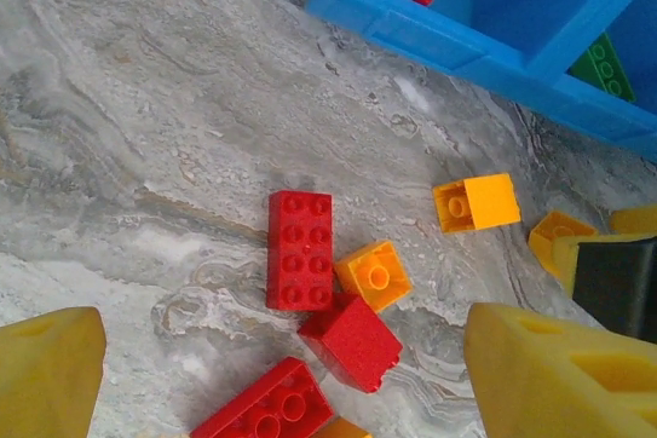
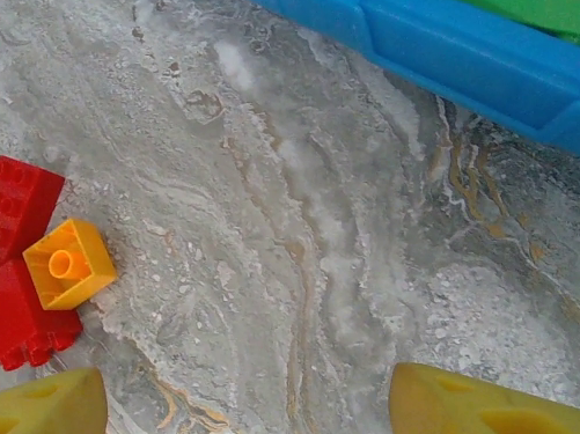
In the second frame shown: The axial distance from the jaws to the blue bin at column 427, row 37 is 8.3 centimetres.
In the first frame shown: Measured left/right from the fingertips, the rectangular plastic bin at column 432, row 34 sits 9.1 centimetres right.
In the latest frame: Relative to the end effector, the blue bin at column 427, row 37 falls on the right.
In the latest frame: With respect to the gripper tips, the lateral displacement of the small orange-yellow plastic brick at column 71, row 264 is 8.0 centimetres left.
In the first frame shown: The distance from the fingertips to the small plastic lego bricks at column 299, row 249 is 16.7 centimetres.
